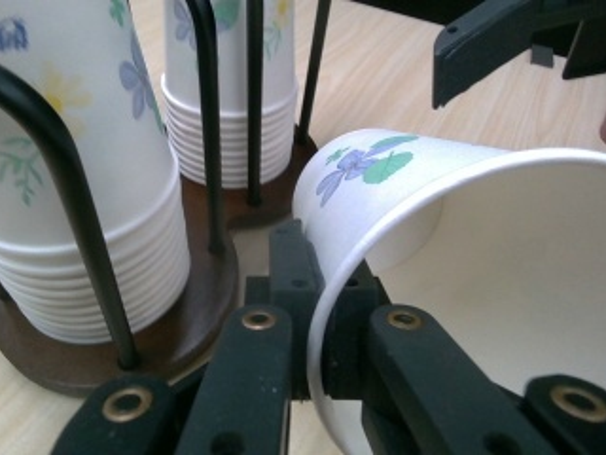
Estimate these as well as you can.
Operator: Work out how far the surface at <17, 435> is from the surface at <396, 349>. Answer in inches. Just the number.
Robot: 6
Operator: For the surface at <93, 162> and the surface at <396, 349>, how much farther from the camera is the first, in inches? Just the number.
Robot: 2
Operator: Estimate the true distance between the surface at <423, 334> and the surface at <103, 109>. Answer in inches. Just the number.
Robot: 4
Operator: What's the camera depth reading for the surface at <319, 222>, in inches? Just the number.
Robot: 4
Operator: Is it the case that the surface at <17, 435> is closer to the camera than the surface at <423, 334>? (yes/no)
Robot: No.
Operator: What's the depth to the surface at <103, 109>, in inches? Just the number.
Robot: 4
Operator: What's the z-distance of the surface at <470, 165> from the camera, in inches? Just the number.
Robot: 3
